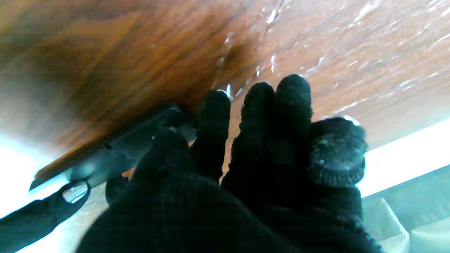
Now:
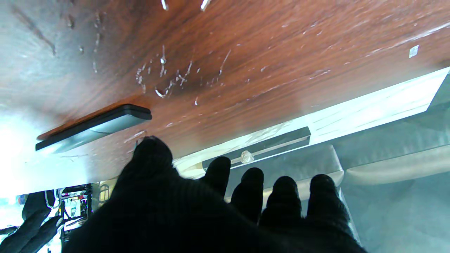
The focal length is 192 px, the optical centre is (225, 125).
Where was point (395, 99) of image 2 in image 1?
[444, 141]
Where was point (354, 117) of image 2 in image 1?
[403, 164]
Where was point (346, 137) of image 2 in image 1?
[399, 188]
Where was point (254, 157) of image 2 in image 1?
hidden
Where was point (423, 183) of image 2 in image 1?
out of view
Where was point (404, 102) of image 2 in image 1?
out of view
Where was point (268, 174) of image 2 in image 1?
hidden
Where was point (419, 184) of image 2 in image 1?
out of view
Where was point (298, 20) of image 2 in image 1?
out of view
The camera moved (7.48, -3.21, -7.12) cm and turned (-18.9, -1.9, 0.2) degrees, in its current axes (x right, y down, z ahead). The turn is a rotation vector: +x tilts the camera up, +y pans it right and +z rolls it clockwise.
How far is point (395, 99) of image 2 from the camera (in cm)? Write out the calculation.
In image 1: (444, 141)
Lens distortion: too large to triangulate
Estimated depth ≈ 42.8 cm
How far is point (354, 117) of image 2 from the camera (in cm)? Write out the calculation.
In image 1: (403, 164)
Lens distortion: small
With the camera's turn undone = (403, 164) rotated by (18.9, 1.9, -0.2) degrees = (413, 100)
Disparity in x = 413 - 354 = 59 px
Pixels from centre = 413 - 225 = 188 px
Depth = (focal length × move right - pixels from centre × move ahead) / disparity = (192 × 7.48 - 188 × (-7.12)) / 59 = (1436.16 - (-1338.56)) / 59 = 2774.72 / 59 = 47.0 cm
